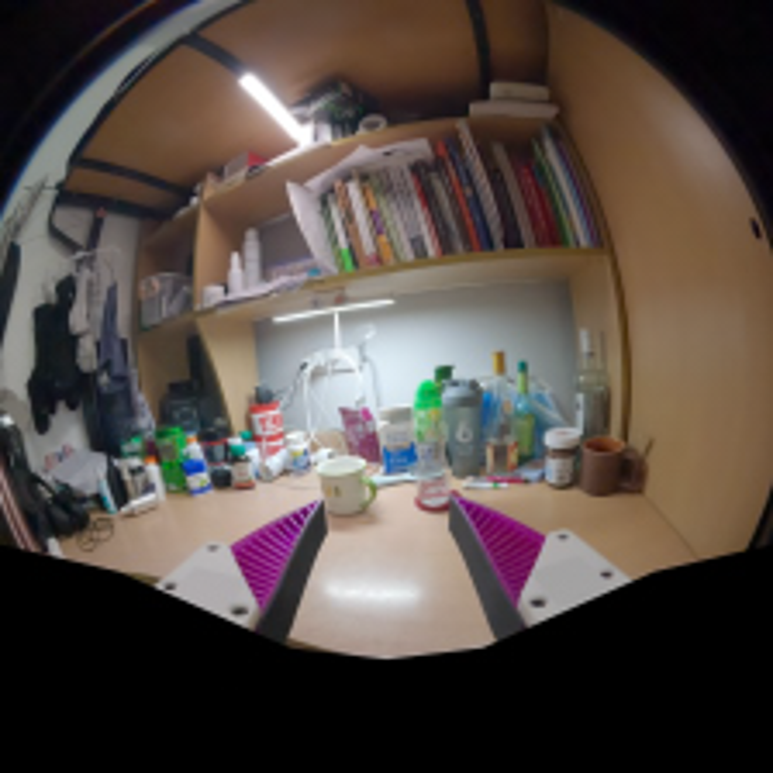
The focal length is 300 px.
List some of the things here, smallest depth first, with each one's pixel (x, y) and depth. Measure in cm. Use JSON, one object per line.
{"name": "brown mug", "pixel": [609, 464], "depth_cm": 41.8}
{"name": "book", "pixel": [498, 150], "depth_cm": 46.9}
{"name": "book", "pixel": [481, 184], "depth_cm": 47.9}
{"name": "book", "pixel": [512, 236], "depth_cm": 50.4}
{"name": "book", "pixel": [477, 215], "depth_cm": 51.0}
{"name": "white mug", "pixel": [346, 488], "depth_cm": 52.7}
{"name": "book", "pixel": [471, 239], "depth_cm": 53.1}
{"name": "clear glass bottle", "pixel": [591, 384], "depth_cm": 54.2}
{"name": "book", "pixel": [391, 194], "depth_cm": 57.3}
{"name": "book", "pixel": [384, 246], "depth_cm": 57.8}
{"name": "book", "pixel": [360, 257], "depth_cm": 59.5}
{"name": "clear glass bottle", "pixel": [502, 443], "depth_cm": 60.7}
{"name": "gray shaker bottle", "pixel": [464, 398], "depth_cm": 61.6}
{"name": "green bottle", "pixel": [522, 412], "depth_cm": 64.1}
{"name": "white glue bottle", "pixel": [236, 277], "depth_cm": 67.4}
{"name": "white glue bottle", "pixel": [250, 246], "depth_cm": 75.0}

